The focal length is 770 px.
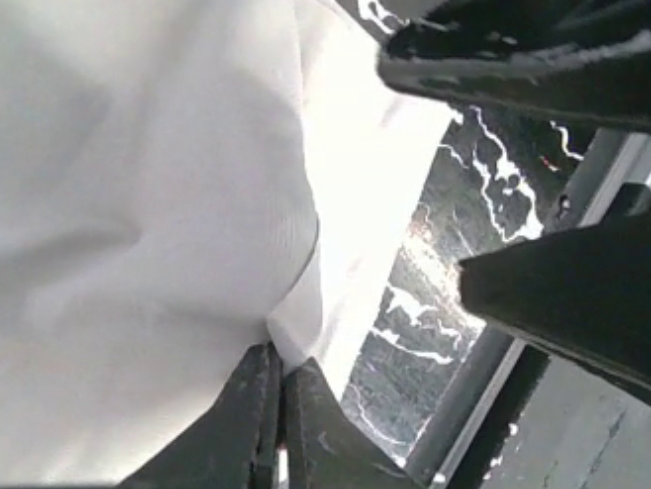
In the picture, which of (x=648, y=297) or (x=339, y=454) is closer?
(x=339, y=454)

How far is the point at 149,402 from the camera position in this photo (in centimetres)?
17.9

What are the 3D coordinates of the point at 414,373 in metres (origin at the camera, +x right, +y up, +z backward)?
(0.031, -0.045, -0.270)

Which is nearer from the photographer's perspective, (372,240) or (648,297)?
(648,297)

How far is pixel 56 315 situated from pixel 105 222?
25 mm

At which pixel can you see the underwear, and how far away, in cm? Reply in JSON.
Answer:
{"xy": [38, 165], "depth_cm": 17.8}

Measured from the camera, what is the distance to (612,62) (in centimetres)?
9.5

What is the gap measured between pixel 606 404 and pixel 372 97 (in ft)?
0.62

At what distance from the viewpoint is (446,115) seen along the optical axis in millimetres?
262

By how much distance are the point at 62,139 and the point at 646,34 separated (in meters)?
0.13

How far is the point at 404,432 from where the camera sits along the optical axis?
27.1 cm

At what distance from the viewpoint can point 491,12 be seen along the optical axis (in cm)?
12.6

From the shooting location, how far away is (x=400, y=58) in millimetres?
132

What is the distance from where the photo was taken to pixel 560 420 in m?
0.33

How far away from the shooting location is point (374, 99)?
242 mm

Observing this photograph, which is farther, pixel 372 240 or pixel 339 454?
pixel 372 240

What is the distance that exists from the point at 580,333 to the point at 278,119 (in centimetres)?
8.0

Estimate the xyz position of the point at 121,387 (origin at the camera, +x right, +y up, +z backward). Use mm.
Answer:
(-48, -33, -178)
